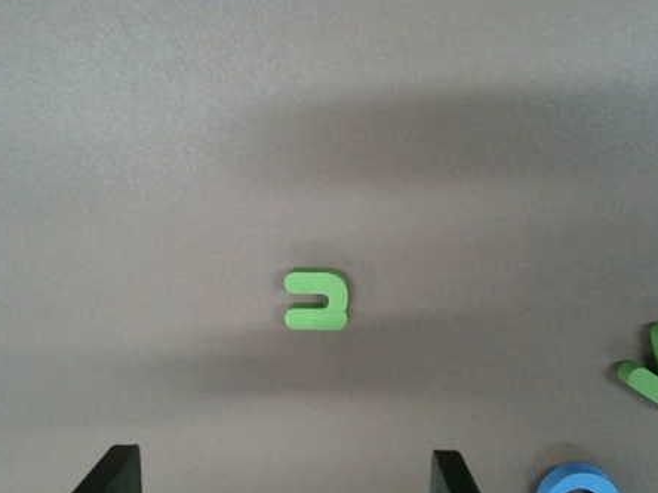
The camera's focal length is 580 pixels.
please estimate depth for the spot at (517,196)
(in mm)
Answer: 219 mm
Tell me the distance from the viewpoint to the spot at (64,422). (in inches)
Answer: 9.4 in
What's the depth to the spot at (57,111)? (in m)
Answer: 0.212 m
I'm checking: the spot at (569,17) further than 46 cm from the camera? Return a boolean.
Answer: false
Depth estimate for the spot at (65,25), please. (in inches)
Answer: 8.1 in
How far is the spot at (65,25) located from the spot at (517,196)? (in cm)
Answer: 17.6 cm
